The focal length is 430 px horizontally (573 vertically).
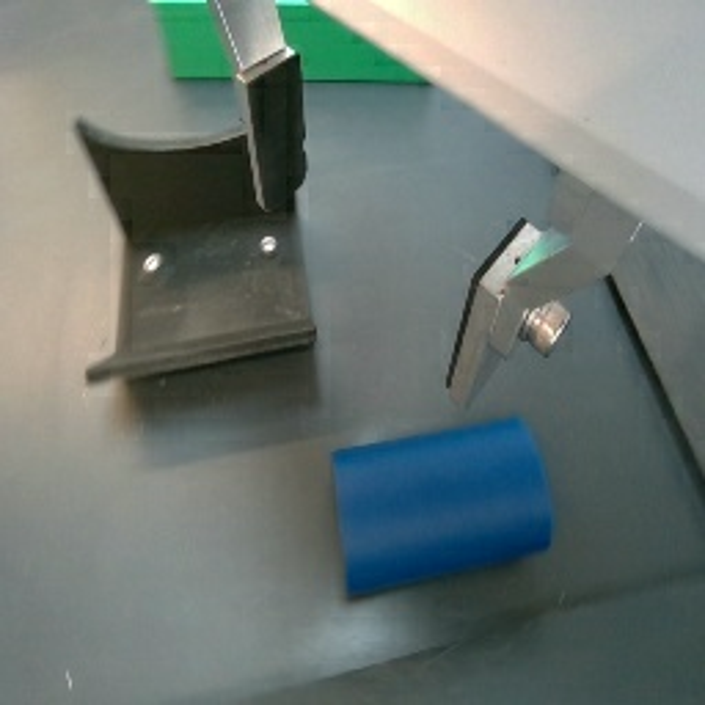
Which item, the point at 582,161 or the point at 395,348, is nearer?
the point at 582,161

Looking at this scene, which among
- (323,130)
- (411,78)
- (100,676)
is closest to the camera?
(100,676)

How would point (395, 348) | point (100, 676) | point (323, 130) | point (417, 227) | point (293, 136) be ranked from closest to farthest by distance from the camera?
1. point (293, 136)
2. point (100, 676)
3. point (395, 348)
4. point (417, 227)
5. point (323, 130)

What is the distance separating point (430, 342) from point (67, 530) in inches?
8.67

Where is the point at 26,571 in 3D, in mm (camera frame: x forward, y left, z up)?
(216, 162, -83)

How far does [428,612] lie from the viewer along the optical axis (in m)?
0.214

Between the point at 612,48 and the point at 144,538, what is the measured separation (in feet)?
0.793

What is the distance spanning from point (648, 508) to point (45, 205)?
0.420 meters

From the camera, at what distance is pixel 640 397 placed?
26.2 centimetres

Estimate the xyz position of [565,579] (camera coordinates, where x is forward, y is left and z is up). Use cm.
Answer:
(22.1, -11.5, -8.8)

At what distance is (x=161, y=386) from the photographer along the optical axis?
0.843ft

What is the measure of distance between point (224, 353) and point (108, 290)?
11.4 centimetres

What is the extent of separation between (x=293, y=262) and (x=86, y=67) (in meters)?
0.255

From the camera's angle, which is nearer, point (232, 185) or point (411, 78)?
point (232, 185)

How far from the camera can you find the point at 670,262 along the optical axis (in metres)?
0.264

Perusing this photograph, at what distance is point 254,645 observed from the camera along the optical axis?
20.6 centimetres

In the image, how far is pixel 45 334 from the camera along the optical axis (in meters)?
0.269

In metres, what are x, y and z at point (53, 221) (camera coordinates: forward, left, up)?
(0.305, 0.208, 0.070)

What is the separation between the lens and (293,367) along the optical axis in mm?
265

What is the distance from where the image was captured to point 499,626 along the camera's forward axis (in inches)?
8.31

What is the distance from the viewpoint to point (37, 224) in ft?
0.995

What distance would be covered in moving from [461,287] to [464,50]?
0.229m
